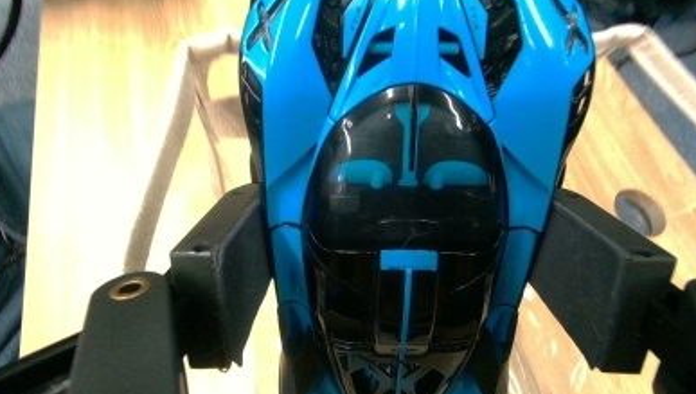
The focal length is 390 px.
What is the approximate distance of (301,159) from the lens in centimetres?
7.7

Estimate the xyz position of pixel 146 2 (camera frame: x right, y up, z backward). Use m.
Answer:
(-0.222, 0.214, -0.431)

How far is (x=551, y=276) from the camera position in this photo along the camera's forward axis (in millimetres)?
83

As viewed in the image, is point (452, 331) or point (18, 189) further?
point (18, 189)

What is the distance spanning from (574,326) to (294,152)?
6.5 cm

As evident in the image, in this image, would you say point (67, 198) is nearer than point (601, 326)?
No

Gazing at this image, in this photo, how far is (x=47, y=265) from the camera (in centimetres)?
30.0

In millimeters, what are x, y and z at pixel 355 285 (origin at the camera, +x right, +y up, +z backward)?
(1, -18, -78)

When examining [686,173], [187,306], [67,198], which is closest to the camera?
[187,306]

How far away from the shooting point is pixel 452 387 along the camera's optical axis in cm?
8.8

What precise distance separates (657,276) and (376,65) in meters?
0.060

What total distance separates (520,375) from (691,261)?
200mm

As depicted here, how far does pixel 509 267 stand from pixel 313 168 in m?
0.047

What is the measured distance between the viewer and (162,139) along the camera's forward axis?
35.0 centimetres

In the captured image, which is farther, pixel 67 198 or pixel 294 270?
pixel 67 198

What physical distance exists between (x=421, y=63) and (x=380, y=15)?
11mm

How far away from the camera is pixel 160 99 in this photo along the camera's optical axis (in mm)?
373

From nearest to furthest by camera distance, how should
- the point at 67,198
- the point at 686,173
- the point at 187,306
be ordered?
the point at 187,306 → the point at 67,198 → the point at 686,173

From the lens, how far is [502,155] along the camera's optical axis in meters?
0.075

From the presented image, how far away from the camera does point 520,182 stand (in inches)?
3.03

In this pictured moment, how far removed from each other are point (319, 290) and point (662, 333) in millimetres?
61

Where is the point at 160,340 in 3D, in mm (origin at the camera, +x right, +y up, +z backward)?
(-25, -19, -53)

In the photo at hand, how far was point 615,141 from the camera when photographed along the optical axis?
1.297 ft
